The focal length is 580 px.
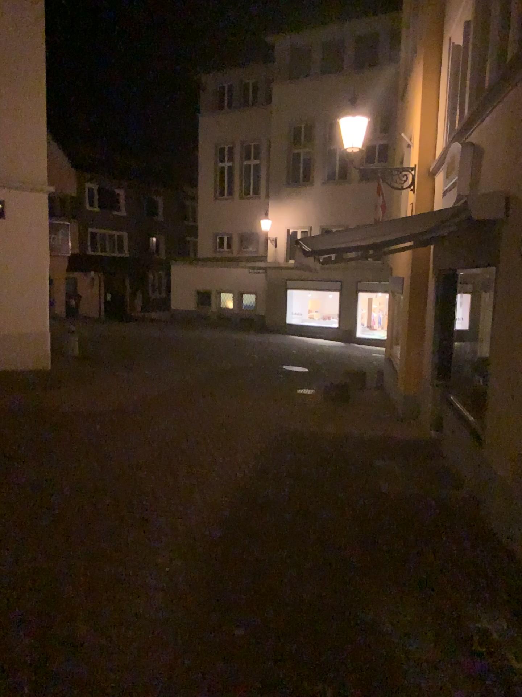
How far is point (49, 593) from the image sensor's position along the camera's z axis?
10.2ft

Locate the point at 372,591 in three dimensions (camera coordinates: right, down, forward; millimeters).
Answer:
(649, 1440, 3354)

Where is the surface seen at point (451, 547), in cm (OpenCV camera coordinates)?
(131, 141, 398)

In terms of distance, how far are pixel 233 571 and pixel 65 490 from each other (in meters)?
1.75

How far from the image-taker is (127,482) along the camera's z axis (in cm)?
496

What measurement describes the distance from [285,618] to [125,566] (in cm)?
106

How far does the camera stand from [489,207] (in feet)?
15.0

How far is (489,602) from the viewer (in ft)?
10.6

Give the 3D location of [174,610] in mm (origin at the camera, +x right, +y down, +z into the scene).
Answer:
(-457, 1429, 3092)

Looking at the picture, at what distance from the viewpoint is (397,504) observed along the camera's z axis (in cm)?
482

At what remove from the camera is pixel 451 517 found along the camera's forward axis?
4527mm

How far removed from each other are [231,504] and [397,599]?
1821 millimetres

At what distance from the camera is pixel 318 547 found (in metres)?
3.97

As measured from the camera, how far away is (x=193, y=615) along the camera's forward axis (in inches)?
120

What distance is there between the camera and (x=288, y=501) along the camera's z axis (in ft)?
16.0
